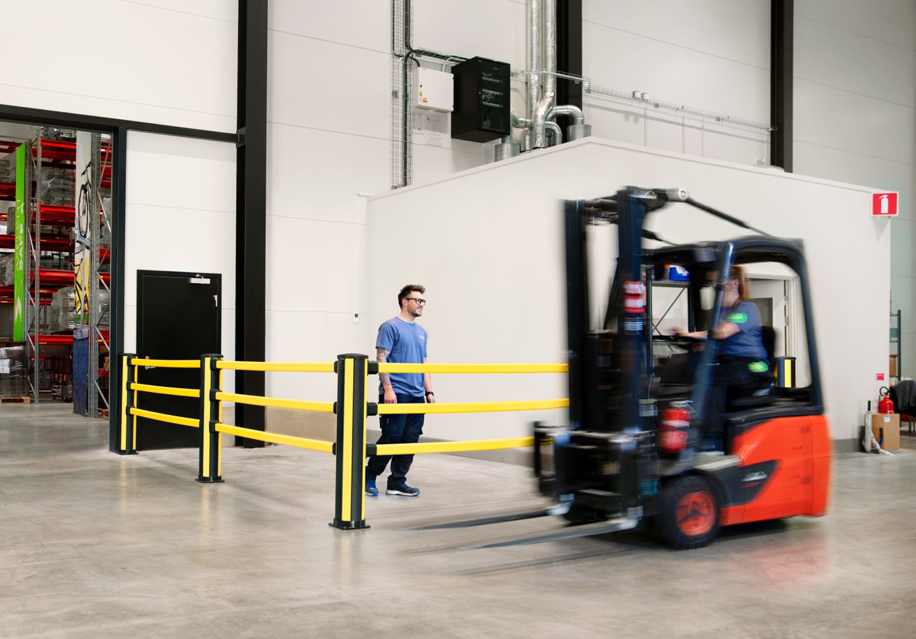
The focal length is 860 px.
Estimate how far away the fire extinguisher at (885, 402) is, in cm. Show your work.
Endpoints: (886, 386), (886, 414)
Physical span ≈ 36.3 cm
Span in pixels = 414 - 386 = 28 px
Distance from the camera = focal length × physical span / span in pixels = 860 × 36.3 / 28 = 1114.9 cm
